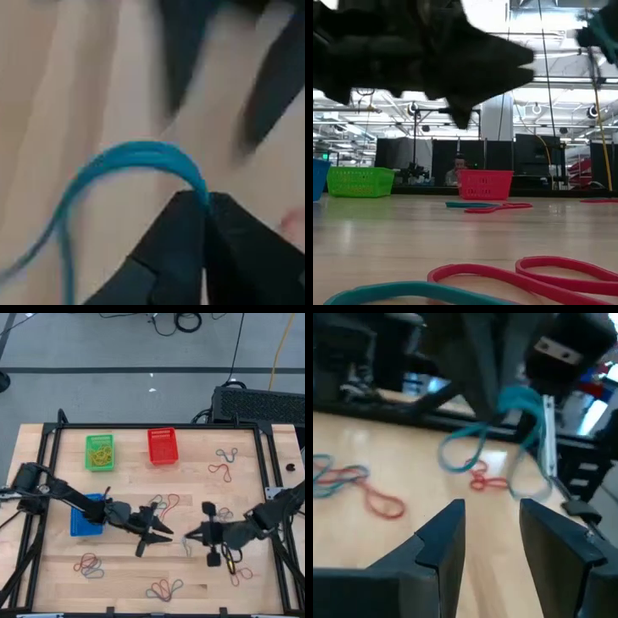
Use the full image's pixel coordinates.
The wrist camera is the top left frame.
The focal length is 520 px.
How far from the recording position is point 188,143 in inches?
12.70

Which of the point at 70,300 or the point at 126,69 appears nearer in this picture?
the point at 70,300

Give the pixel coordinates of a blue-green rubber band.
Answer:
[101,164]

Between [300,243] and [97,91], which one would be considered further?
[97,91]

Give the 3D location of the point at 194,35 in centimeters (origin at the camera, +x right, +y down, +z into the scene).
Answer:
(1.3, -3.6, 15.7)

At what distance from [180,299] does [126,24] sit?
345 mm

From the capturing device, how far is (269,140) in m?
0.329

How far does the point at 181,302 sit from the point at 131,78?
0.978ft

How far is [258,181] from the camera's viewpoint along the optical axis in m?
0.309

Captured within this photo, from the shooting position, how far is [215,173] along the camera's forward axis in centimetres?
31.1

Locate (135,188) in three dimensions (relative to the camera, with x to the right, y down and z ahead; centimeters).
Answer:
(-1.0, 2.0, 30.0)

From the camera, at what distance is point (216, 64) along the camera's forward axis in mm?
368

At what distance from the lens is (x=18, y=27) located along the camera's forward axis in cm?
37.6

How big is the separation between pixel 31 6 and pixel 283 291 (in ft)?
1.203

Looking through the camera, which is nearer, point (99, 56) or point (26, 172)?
point (26, 172)

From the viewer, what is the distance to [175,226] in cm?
8.8

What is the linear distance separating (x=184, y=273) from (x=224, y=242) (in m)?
0.015

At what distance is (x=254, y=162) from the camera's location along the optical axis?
318mm
